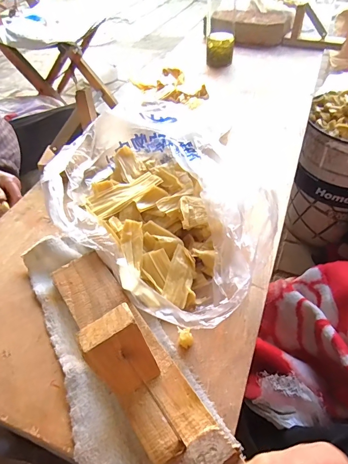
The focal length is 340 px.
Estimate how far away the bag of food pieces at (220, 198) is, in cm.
39.8
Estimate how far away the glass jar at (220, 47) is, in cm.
83.9
